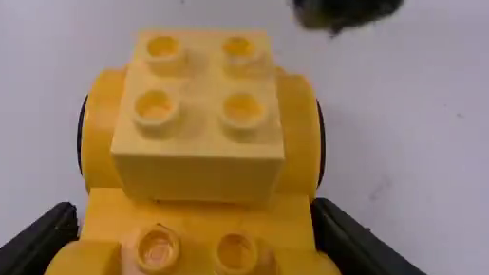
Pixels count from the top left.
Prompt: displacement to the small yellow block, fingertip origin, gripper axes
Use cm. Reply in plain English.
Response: It needs 0.0 cm right, 3.3 cm up and 1.0 cm back.

